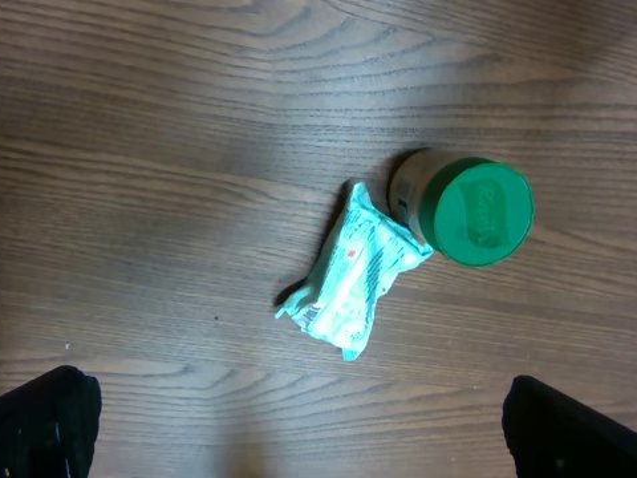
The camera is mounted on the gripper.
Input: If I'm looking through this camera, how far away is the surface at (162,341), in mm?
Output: The depth is 342 mm.
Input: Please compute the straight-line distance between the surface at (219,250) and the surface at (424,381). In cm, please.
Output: Somewhere around 22.1 cm.
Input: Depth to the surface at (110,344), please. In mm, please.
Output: Close to 335 mm.
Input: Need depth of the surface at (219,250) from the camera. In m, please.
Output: It's about 0.328 m away.
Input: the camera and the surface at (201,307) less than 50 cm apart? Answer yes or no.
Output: yes
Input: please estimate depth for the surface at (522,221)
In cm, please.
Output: It's roughly 26.9 cm from the lens.
